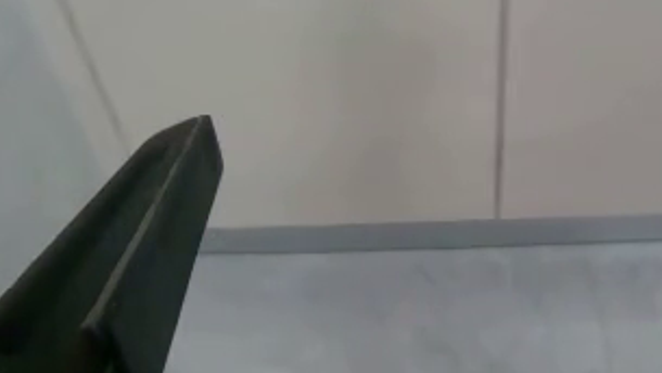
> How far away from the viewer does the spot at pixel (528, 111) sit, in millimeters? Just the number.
689
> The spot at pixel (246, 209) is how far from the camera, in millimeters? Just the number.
812
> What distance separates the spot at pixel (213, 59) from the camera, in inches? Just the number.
26.8
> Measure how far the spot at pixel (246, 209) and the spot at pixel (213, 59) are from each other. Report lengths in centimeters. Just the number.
19.6
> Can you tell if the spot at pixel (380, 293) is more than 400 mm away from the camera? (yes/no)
yes
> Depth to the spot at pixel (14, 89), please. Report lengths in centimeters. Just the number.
64.9
